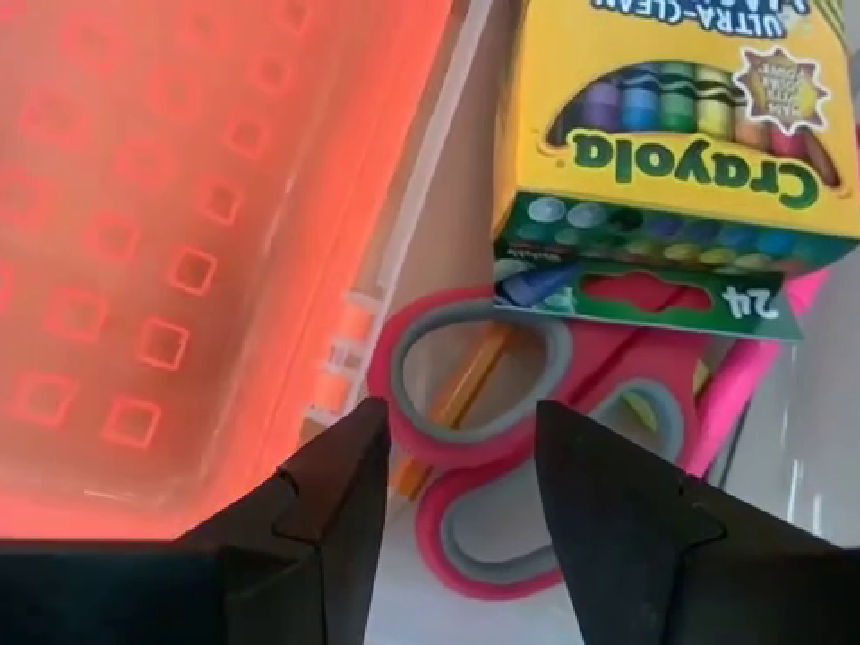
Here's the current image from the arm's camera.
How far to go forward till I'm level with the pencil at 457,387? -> About 26 millimetres.
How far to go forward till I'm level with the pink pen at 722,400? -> About 30 millimetres.
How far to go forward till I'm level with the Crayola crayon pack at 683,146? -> About 27 millimetres.
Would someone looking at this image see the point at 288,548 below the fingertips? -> Yes.
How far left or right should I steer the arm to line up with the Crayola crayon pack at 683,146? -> Right: 44 millimetres.
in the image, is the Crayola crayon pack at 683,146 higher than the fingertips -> Yes.
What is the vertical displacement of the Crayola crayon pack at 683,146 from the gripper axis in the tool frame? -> Up: 50 millimetres.
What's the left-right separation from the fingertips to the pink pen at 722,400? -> Right: 64 millimetres.
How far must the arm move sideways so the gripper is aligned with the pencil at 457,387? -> Left: 1 millimetre.
